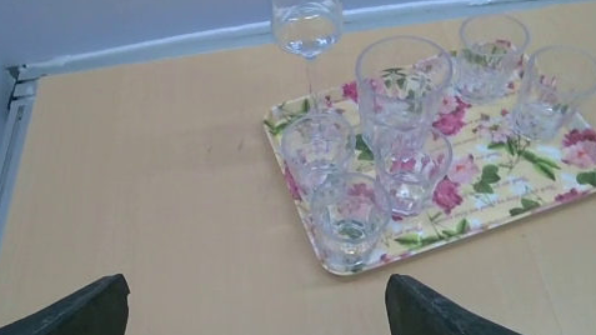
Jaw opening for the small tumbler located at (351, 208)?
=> 0.071 m
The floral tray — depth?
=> 0.464 m
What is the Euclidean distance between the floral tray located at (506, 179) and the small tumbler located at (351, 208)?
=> 0.151 m
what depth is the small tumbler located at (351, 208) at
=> 0.465 m
